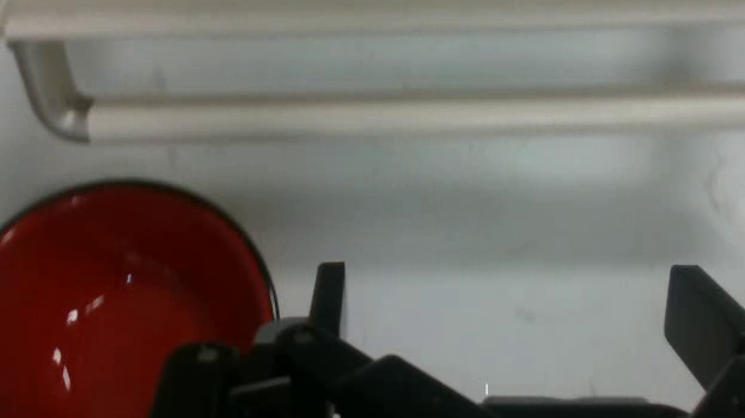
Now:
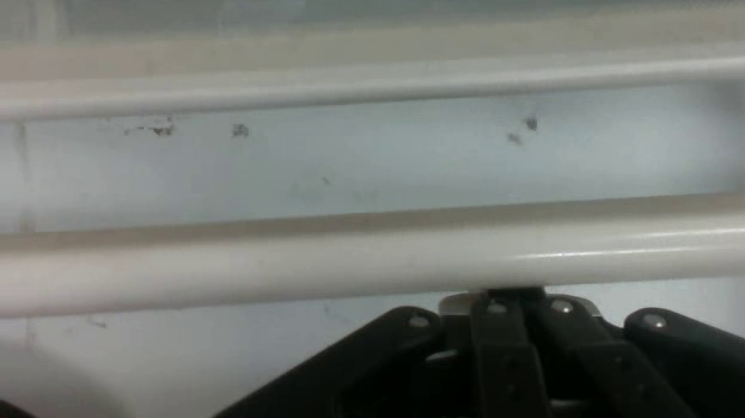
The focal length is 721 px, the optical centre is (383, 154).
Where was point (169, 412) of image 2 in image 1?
[271, 199]
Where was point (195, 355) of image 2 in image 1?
[286, 164]
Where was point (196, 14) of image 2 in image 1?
out of view
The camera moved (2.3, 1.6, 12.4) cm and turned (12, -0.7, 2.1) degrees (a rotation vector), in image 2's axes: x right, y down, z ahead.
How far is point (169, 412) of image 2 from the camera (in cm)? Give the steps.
Match in image 1: (271, 199)
Lens distortion: small
Without the rotation = (271, 199) rotated by (-12, 0.7, -2.1) degrees = (281, 359)
Shift in x = 281 - 169 = 112 px
Pixels from centre = 281 - 383 = -102 px
Depth = (focal length * move right - pixels from centre * move ahead) / shift = (721 * 2.3 - (-102) * 12.4) / 112 = (1658.3 - (-1264.8)) / 112 = 2923.1 / 112 = 26.1 cm
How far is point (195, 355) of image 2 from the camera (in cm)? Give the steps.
Match in image 1: (286, 164)
Lens distortion: small
Without the rotation = (286, 164) rotated by (-12, 0.7, -2.1) degrees = (296, 321)
Shift in x = 296 - 195 = 101 px
Pixels from centre = 296 - 383 = -87 px
Depth = (focal length * move right - pixels from centre * move ahead) / shift = (721 * 2.3 - (-87) * 12.4) / 101 = (1658.3 - (-1078.8)) / 101 = 2737.1 / 101 = 27.1 cm
